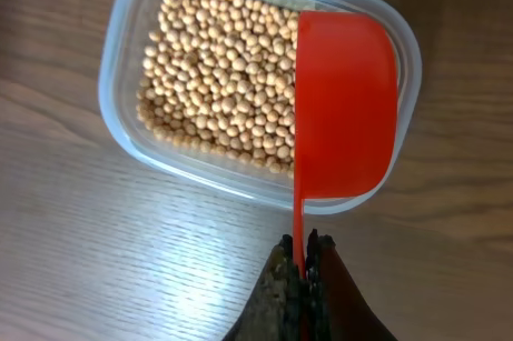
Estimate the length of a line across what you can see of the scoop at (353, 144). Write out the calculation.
Physical size ≈ 2.9 cm
Opposite edges: (295, 143), (393, 145)
Size in the image = √((393 − 295)² + (145 − 143)²) = 98 px
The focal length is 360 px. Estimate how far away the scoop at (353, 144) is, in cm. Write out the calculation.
Distance from the camera = focal length × physical size ÷ size in the image = 360 × 2.9 ÷ 98 = 10.7 cm
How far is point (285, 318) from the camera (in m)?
0.063
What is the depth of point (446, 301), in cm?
27.2
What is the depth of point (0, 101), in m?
0.270
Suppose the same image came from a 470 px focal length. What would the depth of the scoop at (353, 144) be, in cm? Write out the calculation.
Distance from the camera = focal length × physical size ÷ size in the image = 470 × 2.9 ÷ 98 = 13.9 cm
